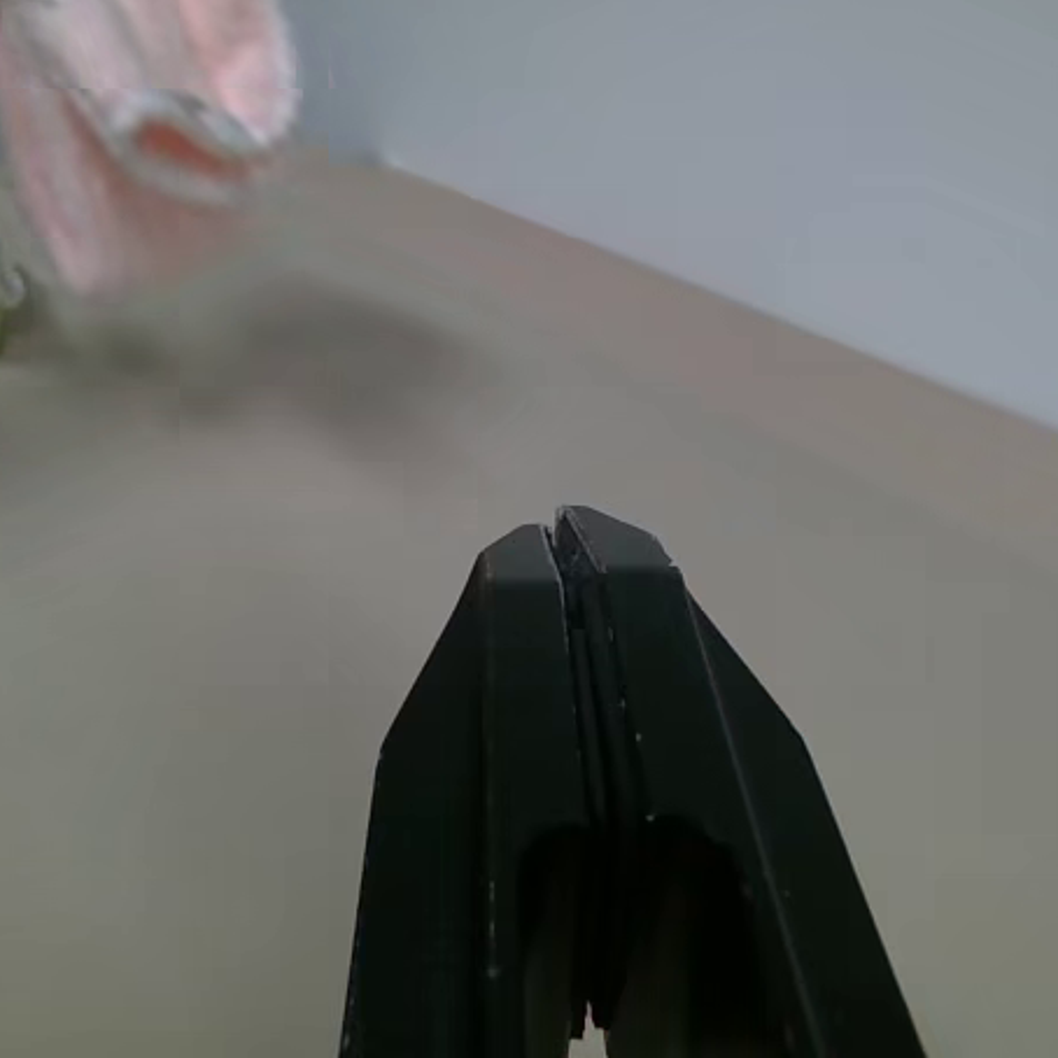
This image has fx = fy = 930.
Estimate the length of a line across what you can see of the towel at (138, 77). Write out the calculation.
Real size ≈ 9.9 cm
Opposite edges: (4, 126), (285, 26)
Size in pixels = √((285 - 4)² + (126 - 26)²) = 298 px
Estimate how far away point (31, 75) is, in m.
0.280
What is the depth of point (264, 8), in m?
0.310
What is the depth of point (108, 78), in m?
0.274
